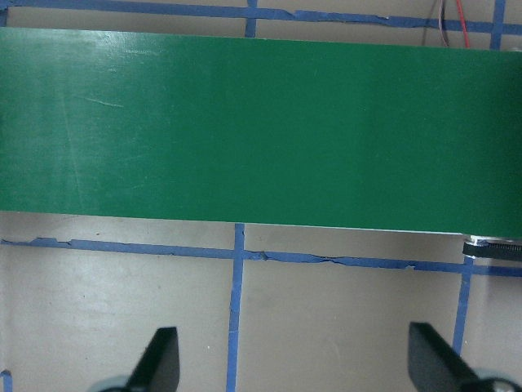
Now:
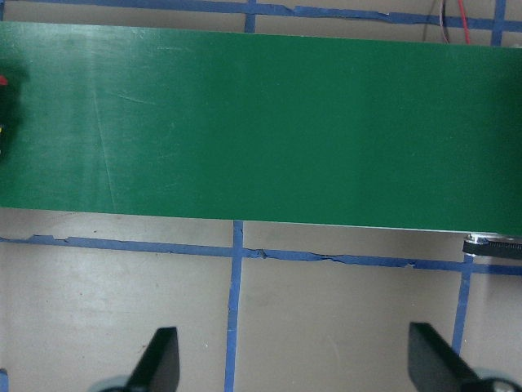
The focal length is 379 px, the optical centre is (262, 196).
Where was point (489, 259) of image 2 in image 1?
[489, 260]
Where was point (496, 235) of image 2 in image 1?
[495, 237]
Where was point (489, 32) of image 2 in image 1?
[488, 35]
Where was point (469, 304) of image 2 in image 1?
[469, 305]
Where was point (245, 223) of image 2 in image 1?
[245, 225]
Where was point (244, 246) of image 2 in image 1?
[245, 248]
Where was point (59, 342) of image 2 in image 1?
[63, 344]
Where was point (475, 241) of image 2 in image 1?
[474, 243]
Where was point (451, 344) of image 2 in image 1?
[451, 344]
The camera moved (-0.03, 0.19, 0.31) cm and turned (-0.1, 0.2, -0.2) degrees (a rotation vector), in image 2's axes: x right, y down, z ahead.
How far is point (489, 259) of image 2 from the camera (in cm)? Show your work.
Match in image 1: (489, 260)
Lens distortion: small
With the camera's turn undone = (489, 260) rotated by (0.1, -0.2, 0.2) degrees = (487, 260)
Disparity in x = 487 - 489 = -2 px, too small to triangulate
Estimated depth: about 38.8 cm
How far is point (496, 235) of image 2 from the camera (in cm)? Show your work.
Match in image 1: (495, 237)
Lens distortion: small
With the camera's turn undone = (495, 237) rotated by (0.1, -0.2, 0.2) degrees = (493, 237)
Disparity in x = 493 - 496 = -3 px, too small to triangulate
Estimated depth: about 31.4 cm
